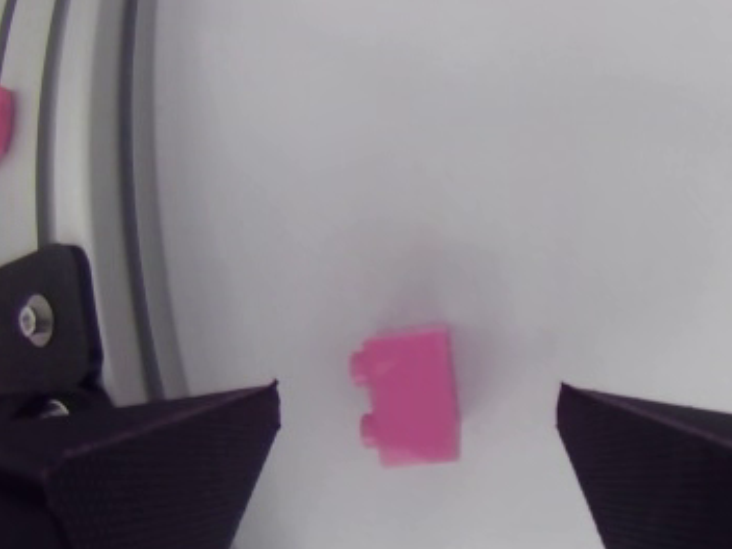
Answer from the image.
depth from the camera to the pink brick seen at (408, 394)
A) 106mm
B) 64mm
A
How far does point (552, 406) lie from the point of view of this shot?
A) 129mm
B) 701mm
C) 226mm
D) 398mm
A
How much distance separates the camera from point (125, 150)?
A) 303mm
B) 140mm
B
